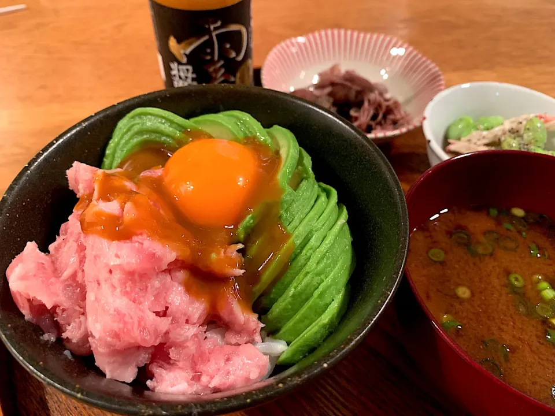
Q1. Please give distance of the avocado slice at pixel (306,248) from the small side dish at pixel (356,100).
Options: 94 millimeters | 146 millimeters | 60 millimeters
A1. 146 millimeters

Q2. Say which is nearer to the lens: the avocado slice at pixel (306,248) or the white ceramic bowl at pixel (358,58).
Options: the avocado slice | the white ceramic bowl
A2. the avocado slice

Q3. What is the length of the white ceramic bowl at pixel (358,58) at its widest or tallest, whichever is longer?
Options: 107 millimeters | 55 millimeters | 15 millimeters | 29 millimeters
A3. 107 millimeters

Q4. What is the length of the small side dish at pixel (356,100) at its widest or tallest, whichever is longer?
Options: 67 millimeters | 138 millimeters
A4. 67 millimeters

